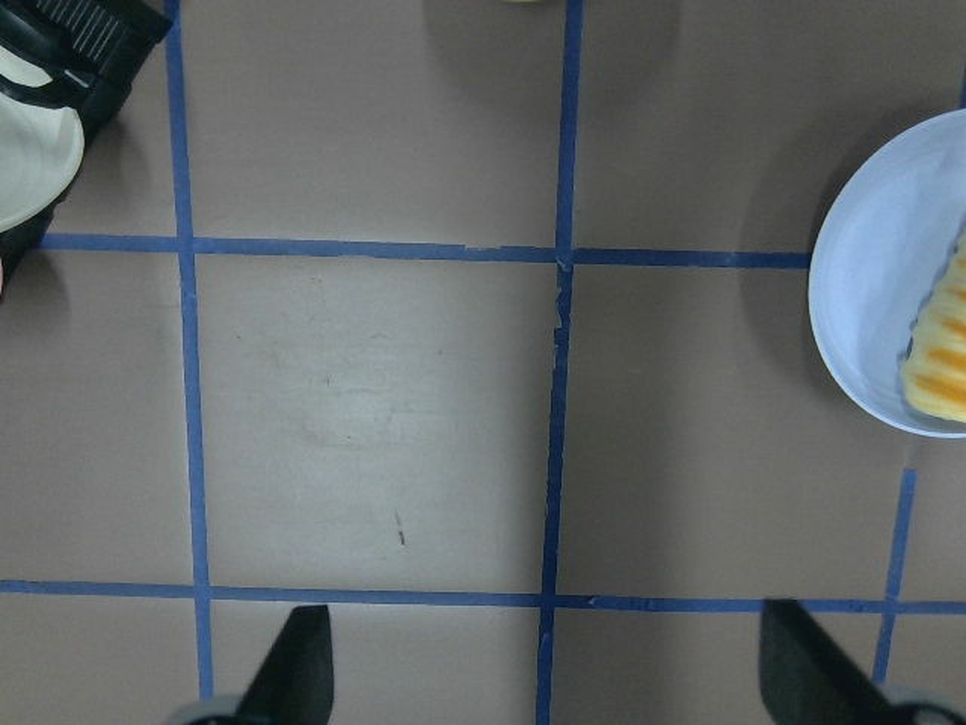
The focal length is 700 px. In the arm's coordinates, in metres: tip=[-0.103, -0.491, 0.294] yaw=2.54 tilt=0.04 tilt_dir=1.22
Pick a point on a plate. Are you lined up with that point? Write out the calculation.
Plate: pixel (894, 225)
Going straight down, the gripper lands at: (505, 385)
Gap right in the image: about 0.246 m
Gap up in the image: about 0.097 m
Image right, in the arm's axes = (cos(yaw), sin(yaw)) = (cos(2.54), sin(2.54)) = (-0.824, 0.566)
Image up, in the arm's axes = (-sin(yaw), cos(yaw)) = (-0.566, -0.824)
Move = gap right * image right + gap up * image up = 0.246 * (-0.824, 0.566) + 0.097 * (-0.566, -0.824) = (-0.258, 0.059) m
New position = tip + move = (-0.103, -0.491) + (-0.258, 0.059) = (-0.361, -0.432) m
Length of the move = sqrt((-0.258)^2 + 0.059^2) = 0.265 m
Lined up (within 0.02 m)? 0.265 >= 0.02, so no
